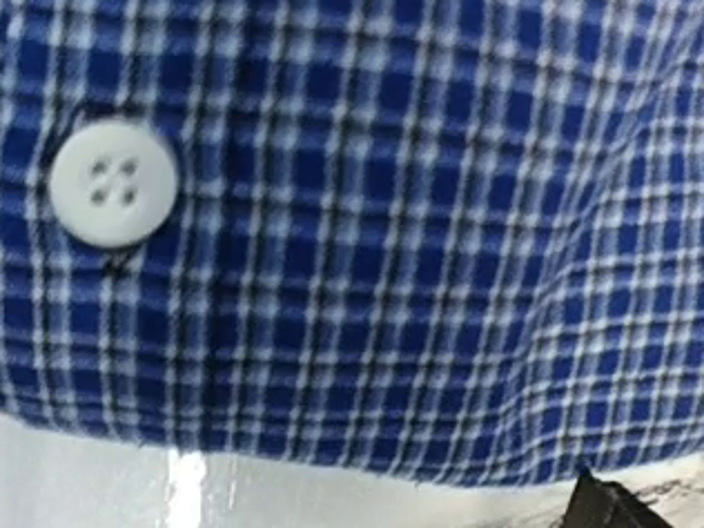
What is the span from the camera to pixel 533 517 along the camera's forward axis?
0.17 meters

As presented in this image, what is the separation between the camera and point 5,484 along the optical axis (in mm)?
151

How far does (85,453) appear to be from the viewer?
0.15 metres

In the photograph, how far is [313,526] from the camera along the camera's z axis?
160mm

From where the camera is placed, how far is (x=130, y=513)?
0.510 feet

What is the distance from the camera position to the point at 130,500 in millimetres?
155

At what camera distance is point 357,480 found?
6.24 inches
